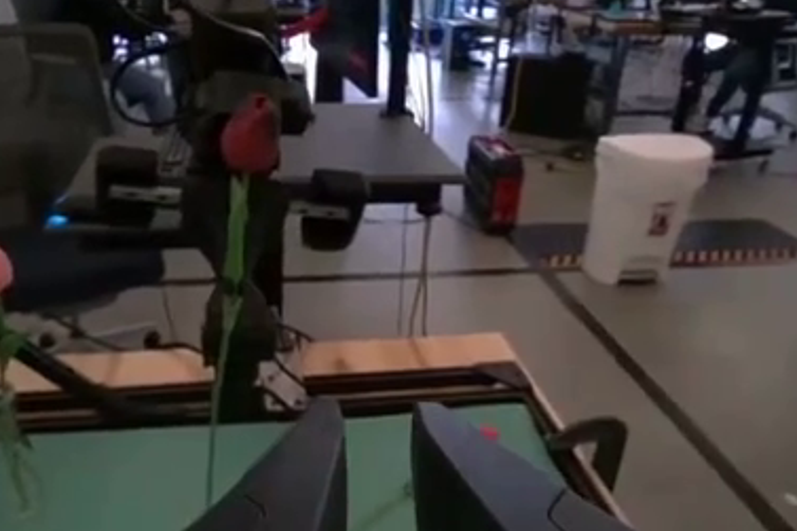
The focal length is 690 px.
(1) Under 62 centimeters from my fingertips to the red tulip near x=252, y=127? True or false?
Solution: True
